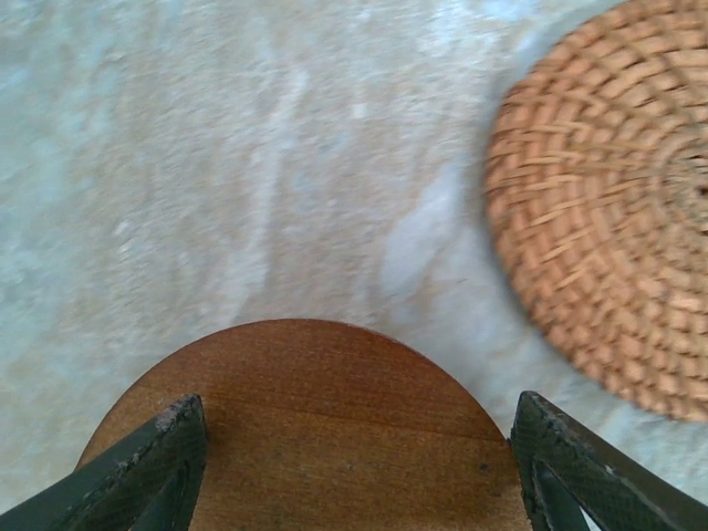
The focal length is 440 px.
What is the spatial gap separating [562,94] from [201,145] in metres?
0.094

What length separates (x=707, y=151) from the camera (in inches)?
4.16

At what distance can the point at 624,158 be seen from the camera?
10.6cm

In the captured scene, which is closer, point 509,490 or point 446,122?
point 509,490

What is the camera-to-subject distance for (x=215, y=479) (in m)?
0.095

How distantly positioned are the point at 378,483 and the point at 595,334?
6.1 cm

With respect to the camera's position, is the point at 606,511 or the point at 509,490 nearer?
the point at 606,511

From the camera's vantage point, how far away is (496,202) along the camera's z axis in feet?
0.348

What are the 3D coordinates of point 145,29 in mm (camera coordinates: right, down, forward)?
(-58, -67, 121)

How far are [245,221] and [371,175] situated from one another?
35 mm

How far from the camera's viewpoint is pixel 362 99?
4.56 inches

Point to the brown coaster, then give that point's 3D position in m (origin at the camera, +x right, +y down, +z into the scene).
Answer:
(304, 437), at (-0.010, 0.037, 0.094)

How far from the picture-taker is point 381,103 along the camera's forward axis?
0.379 feet

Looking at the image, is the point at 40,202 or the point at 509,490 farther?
the point at 40,202

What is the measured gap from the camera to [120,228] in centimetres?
11.6

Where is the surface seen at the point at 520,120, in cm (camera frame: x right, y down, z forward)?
(4.2, -3.7, 10.7)

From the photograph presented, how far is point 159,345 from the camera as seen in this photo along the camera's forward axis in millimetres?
113

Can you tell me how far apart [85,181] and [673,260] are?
154 millimetres
